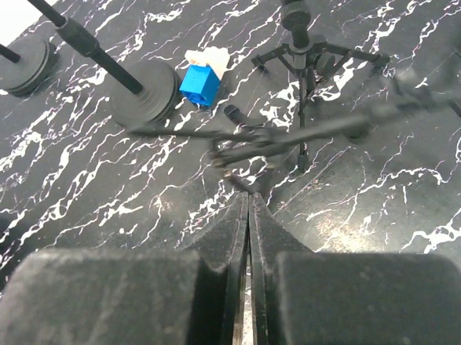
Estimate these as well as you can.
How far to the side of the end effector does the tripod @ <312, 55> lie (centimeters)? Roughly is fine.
6 cm to the right.
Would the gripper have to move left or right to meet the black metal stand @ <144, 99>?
Left.
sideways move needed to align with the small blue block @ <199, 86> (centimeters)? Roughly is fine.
6 cm to the left.
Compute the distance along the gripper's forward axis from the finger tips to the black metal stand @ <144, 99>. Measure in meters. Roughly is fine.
0.25 m.
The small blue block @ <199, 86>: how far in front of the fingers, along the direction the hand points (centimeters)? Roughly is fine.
23 cm.
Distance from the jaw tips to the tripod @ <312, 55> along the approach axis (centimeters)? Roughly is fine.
17 cm.
